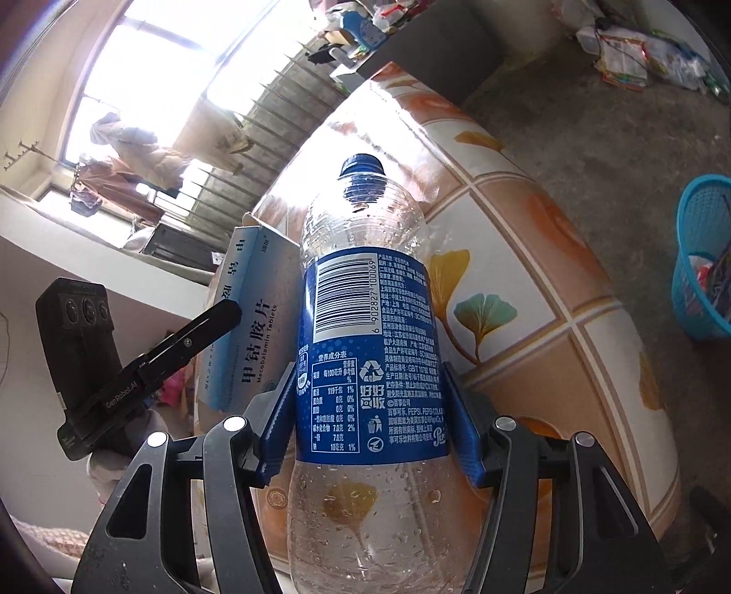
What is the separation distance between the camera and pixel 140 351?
3.967ft

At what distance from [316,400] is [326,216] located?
0.076 meters

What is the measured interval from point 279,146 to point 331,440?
95.74 inches

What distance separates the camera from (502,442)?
0.216 ft

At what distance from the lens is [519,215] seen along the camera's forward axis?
0.403 ft

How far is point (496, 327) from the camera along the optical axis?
0.370ft

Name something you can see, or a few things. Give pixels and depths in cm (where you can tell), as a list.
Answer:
- medicine box (254,320): 17.1 cm
- blue wastebasket (706,261)

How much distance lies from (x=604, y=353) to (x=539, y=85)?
3.423 feet

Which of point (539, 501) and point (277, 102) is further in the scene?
point (277, 102)

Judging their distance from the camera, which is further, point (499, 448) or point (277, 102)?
point (277, 102)

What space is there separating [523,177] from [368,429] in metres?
0.156

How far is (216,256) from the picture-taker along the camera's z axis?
1671 millimetres

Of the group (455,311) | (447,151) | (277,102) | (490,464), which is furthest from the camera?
(277,102)

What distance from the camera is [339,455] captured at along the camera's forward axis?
73 mm

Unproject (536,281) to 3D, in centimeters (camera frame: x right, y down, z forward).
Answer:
(6.9, -0.8, 10.6)

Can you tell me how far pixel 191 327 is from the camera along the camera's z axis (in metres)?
0.139

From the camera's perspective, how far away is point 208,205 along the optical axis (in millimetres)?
2123

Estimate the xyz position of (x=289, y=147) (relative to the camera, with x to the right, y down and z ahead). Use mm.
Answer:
(-708, -1270, 2011)
